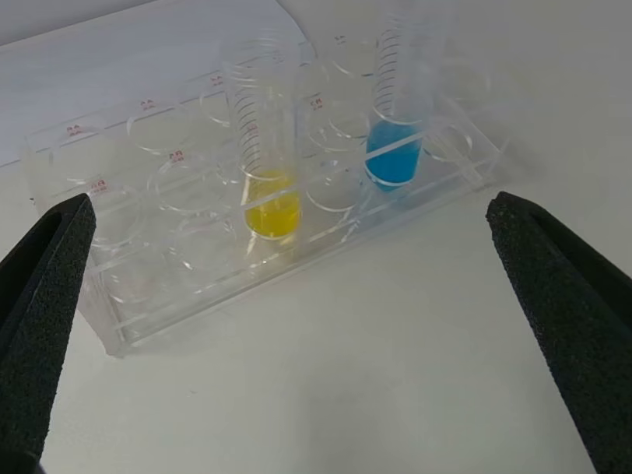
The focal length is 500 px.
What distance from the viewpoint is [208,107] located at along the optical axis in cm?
32.9

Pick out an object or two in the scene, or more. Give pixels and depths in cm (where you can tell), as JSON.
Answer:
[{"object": "blue-liquid tube", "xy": [395, 159], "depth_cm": 26.5}, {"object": "clear rack", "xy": [135, 315]}]

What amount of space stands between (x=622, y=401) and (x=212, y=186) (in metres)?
0.245

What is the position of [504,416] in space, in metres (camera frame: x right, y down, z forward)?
(0.089, 0.086, 0.254)

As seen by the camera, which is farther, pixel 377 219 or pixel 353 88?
pixel 353 88

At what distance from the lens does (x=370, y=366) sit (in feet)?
0.842

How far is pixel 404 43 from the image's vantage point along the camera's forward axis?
0.722 feet

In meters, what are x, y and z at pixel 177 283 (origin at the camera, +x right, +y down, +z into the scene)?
(-0.074, 0.025, 0.262)

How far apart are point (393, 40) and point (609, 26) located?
0.955 ft

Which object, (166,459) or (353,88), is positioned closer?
(166,459)

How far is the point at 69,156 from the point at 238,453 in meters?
0.202

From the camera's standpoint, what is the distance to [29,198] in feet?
0.914

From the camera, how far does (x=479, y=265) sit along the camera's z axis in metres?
0.294

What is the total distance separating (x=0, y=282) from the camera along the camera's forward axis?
0.270 ft

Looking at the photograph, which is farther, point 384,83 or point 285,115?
point 384,83

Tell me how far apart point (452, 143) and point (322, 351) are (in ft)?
0.538

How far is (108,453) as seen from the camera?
0.721 feet

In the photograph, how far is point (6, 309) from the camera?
7.9cm
